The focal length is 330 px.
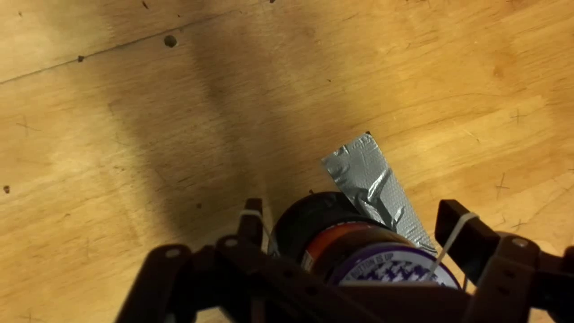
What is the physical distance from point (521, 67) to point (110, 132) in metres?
0.349

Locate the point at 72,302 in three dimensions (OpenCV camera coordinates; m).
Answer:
(-0.167, 0.108, 0.256)

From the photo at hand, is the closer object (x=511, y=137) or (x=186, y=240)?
(x=186, y=240)

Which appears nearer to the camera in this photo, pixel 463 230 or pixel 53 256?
pixel 463 230

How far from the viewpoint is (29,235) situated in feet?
0.823

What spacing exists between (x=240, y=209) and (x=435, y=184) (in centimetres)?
16.8

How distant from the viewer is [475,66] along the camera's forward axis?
0.284m

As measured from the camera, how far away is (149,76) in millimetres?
256

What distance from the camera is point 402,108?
0.915 ft

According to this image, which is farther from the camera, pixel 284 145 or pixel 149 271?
pixel 284 145

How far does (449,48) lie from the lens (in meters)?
0.281

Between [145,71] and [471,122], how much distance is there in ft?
0.900

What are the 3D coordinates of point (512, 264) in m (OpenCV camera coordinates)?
(0.064, 0.029, 0.094)

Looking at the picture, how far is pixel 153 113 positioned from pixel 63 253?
128 millimetres

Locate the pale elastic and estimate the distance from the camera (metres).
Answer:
(455, 234), 0.143 metres

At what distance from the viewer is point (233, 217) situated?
0.875 ft

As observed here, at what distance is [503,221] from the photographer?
0.960ft

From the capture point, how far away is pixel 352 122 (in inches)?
10.81
